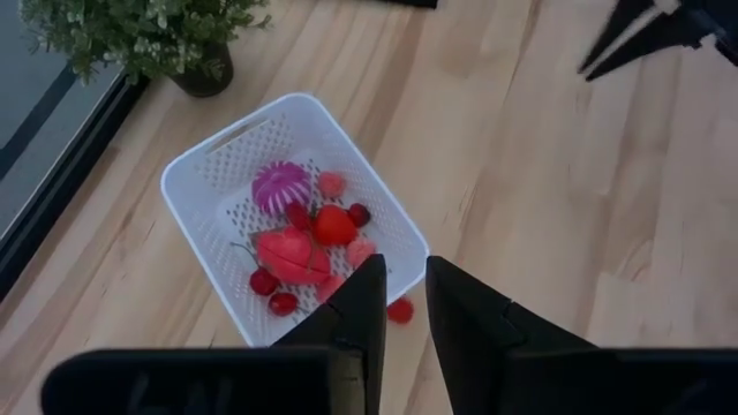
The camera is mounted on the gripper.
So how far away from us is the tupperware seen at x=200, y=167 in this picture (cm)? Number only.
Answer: 32.1
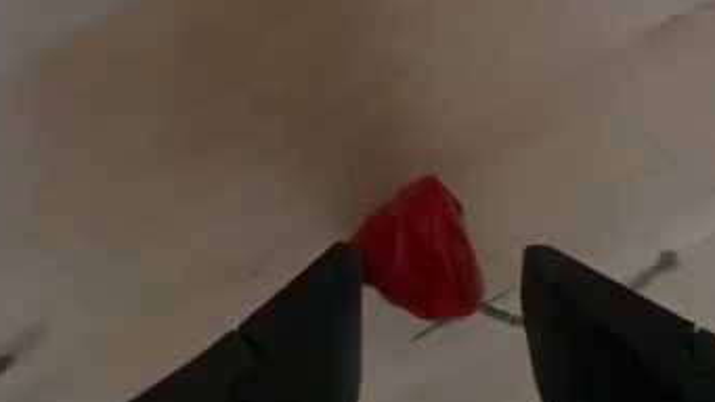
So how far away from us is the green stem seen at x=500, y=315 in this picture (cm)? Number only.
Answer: 14.3
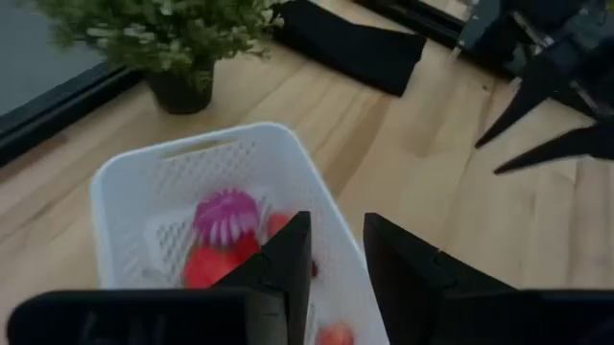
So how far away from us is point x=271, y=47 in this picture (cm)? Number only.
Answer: 45.0
